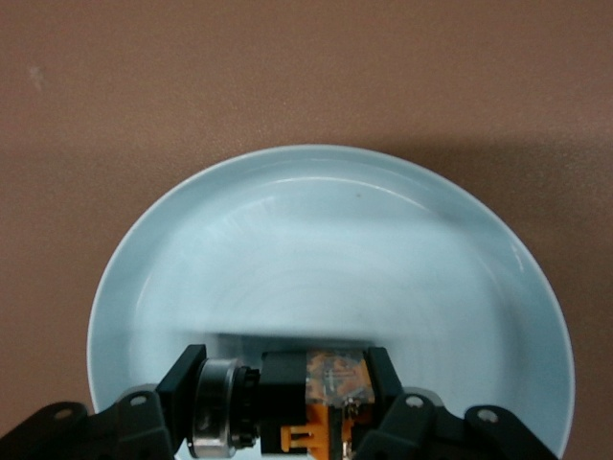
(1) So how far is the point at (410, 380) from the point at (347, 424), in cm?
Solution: Approximately 4.1 cm
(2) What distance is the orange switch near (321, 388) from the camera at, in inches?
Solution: Approximately 5.0 in
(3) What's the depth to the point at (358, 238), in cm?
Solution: Approximately 14.3 cm
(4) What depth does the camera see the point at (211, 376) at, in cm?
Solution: Approximately 13.2 cm
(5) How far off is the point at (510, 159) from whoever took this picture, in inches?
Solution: Approximately 5.4 in
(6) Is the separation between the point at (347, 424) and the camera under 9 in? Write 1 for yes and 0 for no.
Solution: 1
